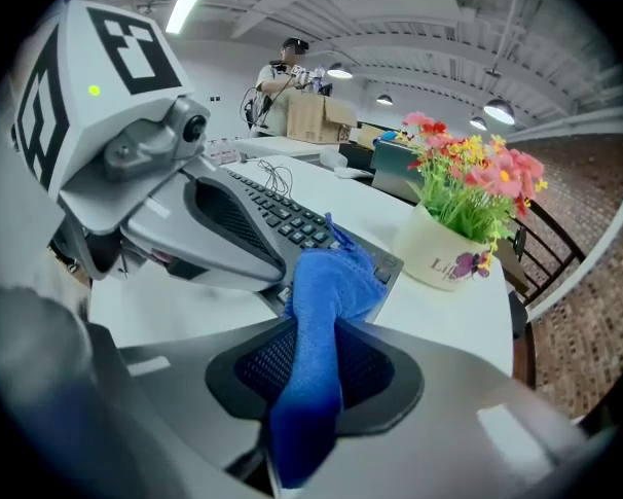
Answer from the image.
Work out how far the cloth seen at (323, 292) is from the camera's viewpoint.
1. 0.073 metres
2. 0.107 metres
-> 2. 0.107 metres
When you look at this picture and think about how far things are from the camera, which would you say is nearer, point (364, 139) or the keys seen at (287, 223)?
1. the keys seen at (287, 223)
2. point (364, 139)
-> 1. the keys seen at (287, 223)
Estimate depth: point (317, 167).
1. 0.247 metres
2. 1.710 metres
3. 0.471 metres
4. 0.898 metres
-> 3. 0.471 metres
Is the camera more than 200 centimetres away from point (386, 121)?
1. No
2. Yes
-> 2. Yes
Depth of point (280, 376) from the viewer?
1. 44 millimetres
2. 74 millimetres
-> 2. 74 millimetres
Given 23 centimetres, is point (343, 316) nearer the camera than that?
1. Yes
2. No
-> 1. Yes
